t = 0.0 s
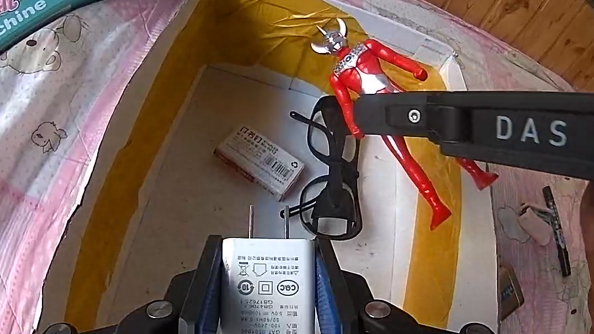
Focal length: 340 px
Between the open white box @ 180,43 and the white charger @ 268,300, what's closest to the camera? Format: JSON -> {"answer": "white charger"}
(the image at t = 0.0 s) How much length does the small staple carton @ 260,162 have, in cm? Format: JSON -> {"answer_cm": 6.9}
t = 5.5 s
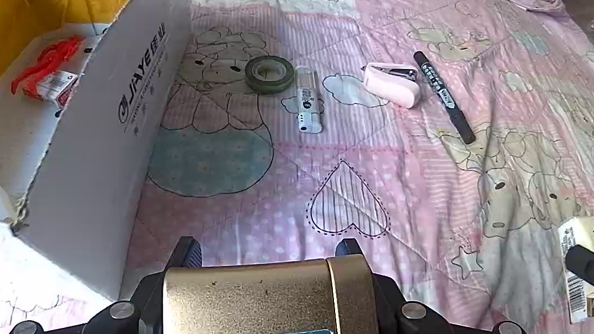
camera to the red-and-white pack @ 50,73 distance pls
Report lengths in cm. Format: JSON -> {"answer_cm": 30.0}
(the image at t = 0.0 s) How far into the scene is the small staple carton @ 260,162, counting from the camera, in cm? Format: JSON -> {"answer_cm": 28.2}
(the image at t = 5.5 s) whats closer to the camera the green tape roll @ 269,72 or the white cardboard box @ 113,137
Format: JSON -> {"answer": "white cardboard box"}
